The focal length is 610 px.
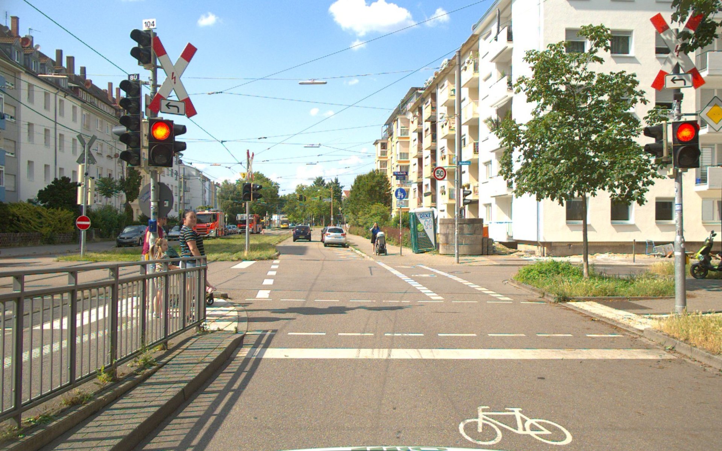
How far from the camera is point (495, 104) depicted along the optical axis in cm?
3817

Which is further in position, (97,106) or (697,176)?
(97,106)

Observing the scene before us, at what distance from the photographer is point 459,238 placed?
97.4ft

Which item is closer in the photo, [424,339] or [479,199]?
[424,339]

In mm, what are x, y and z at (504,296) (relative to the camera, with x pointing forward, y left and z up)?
(13203, -2992, -1542)

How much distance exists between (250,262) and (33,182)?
38.3 metres

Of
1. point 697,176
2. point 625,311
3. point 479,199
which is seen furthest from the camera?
point 479,199

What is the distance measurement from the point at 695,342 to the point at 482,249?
2306 centimetres

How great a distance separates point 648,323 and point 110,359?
300 inches

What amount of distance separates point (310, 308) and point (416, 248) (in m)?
21.8

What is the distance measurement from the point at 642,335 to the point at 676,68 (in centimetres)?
448

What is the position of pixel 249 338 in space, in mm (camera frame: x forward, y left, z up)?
(7978, 1540, -1459)

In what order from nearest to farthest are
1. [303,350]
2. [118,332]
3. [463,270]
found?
1. [118,332]
2. [303,350]
3. [463,270]

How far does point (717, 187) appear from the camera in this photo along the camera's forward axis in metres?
30.9

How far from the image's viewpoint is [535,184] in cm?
1531

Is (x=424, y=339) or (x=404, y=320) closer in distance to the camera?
(x=424, y=339)

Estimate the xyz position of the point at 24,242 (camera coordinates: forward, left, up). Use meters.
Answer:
(39.81, 22.46, -1.30)

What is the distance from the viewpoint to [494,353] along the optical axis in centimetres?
714

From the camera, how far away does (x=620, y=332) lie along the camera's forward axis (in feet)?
28.1

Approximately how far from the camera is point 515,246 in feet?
120

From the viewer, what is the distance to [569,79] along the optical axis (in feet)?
50.6

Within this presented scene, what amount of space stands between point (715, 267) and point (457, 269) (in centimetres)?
808

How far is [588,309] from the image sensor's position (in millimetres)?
10939
